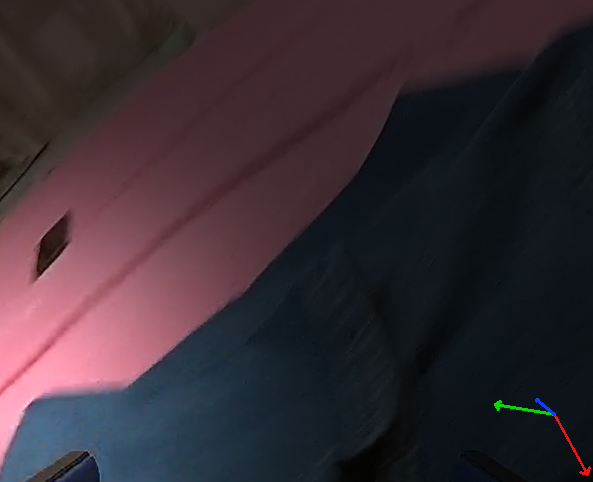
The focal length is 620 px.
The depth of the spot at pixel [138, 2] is 212 cm.
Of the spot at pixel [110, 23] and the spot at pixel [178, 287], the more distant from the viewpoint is the spot at pixel [110, 23].
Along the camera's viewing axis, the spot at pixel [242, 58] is 90 cm out.
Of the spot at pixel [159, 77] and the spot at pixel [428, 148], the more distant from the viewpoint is the spot at pixel [159, 77].
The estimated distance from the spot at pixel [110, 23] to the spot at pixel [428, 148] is 216 cm.
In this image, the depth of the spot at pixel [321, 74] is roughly 59 cm.
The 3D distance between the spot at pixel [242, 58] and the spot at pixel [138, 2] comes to 145 cm.
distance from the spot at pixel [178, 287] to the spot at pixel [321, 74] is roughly 27 cm
